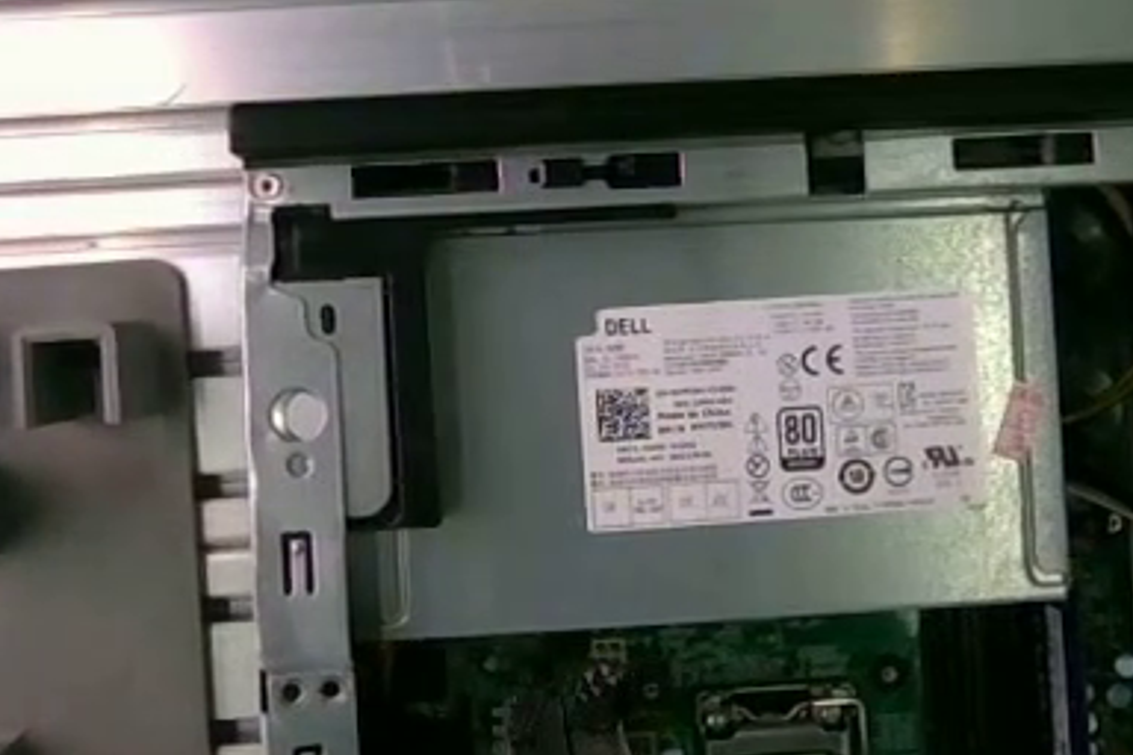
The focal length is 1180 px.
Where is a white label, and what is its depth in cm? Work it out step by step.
Pixel: (804, 405)
Opposite edges: (581, 423), (975, 394)
Apparent size = sqrt((975 - 581)^2 + (423 - 394)^2) = 395 px
Real size: about 7.6 cm
Depth = focal length * real size / apparent size = 1180 * 7.6 / 395 = 22.7 cm
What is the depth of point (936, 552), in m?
0.224
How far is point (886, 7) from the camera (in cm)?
38.6
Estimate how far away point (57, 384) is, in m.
0.349
